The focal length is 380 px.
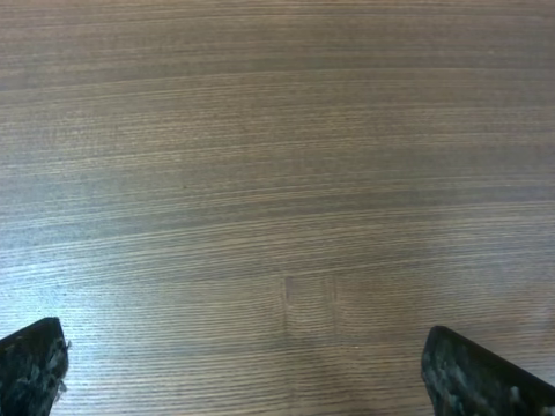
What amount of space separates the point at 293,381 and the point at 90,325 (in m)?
0.146

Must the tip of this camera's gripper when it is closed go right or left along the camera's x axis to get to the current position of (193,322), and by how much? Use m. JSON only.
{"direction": "left", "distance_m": 0.051}

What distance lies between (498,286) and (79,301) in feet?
1.029

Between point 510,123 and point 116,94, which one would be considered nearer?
point 116,94

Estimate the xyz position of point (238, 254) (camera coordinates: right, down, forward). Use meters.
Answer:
(-0.030, 0.035, 0.282)

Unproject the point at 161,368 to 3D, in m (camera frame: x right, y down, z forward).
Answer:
(-0.080, 0.110, 0.249)

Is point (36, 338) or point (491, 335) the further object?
point (491, 335)

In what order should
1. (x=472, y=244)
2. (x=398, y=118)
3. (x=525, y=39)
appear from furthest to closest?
1. (x=525, y=39)
2. (x=398, y=118)
3. (x=472, y=244)

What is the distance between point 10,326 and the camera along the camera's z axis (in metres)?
0.246

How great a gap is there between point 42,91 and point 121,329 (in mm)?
216

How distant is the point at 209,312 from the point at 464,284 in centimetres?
19.3

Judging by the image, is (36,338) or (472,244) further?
(472,244)

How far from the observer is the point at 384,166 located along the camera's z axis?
32.1cm

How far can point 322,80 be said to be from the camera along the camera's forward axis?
343mm

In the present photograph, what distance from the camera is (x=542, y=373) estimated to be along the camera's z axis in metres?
0.280

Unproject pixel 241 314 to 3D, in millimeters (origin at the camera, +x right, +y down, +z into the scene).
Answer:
(-27, 77, 267)

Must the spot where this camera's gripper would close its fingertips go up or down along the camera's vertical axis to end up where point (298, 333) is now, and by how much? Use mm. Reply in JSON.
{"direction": "down", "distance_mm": 55}

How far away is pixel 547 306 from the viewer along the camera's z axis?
11.70 inches

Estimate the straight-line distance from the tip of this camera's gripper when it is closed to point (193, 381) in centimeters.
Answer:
18.3

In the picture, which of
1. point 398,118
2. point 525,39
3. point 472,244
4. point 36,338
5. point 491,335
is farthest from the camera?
point 525,39

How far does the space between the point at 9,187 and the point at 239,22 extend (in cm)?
25.0

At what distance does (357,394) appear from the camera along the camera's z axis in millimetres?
260

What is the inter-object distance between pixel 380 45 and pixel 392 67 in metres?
0.027

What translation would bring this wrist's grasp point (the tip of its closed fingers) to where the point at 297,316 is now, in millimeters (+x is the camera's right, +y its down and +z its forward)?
(22, 44, 177)

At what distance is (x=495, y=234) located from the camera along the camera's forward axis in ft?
1.025

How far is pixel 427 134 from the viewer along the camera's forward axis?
13.26 inches

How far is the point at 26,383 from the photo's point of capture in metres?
0.075
